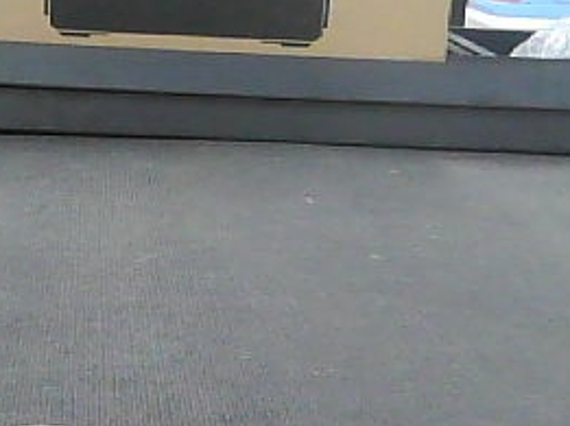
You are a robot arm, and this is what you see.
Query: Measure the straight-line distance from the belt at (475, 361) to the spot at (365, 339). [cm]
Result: I get 5.5 cm.
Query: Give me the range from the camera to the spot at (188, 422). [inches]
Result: 18.6 in from the camera.
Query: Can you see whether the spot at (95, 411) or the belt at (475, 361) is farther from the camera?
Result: The belt at (475, 361) is the farther one.
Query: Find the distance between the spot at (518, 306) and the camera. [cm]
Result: Estimated at 64.2 cm.
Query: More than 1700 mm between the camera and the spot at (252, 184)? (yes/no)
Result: no
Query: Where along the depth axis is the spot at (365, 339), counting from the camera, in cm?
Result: That's 57.6 cm.
